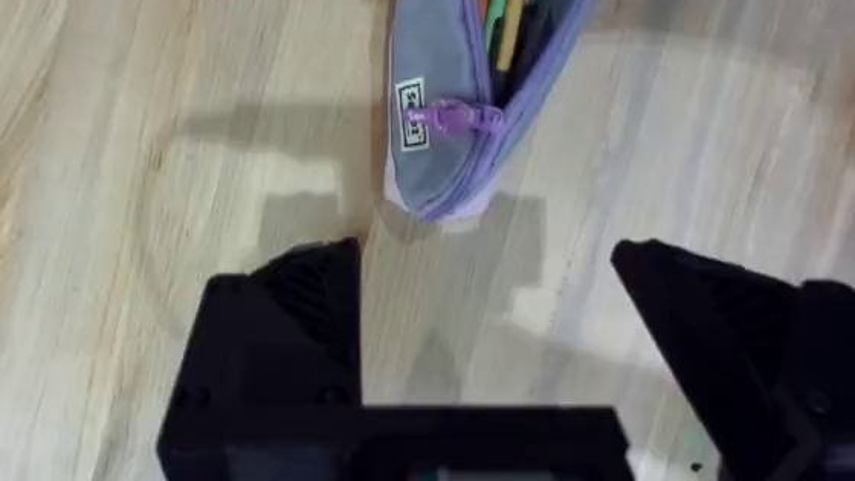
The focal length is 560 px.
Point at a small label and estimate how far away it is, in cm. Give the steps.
Position in the image: (416, 142)
Endpoints: (409, 82), (416, 150)
Size in the image = √((416 − 409)² + (150 − 82)²) = 68 px
Physical size ≈ 3.9 cm
Distance = focal length × physical size ÷ size in the image = 560 × 3.9 ÷ 68 = 32.1 cm
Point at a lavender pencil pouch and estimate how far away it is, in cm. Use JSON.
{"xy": [463, 115], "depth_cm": 28.1}
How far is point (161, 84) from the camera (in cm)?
36.5
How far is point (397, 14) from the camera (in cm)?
32.3
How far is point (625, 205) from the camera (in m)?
0.382
